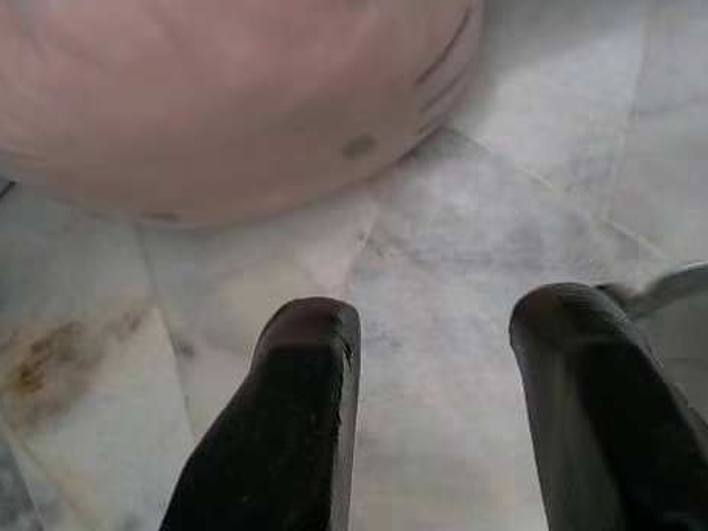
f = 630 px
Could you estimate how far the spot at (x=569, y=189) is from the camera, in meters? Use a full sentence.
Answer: The spot at (x=569, y=189) lies at roughly 0.591 meters from the camera.
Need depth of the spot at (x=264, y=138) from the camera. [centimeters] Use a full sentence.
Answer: The spot at (x=264, y=138) lies at roughly 46.2 centimeters from the camera.
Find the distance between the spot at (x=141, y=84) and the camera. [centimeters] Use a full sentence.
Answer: The camera sees the spot at (x=141, y=84) at a depth of 40.8 centimeters.
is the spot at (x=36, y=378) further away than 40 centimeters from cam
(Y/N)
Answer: Y
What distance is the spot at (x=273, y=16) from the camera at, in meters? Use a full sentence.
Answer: The estimated depth of the spot at (x=273, y=16) from the camera is 0.380 meters.
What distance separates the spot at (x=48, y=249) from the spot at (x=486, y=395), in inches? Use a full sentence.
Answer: Measured point to point, the spot at (x=48, y=249) and the spot at (x=486, y=395) are 21.6 inches apart.
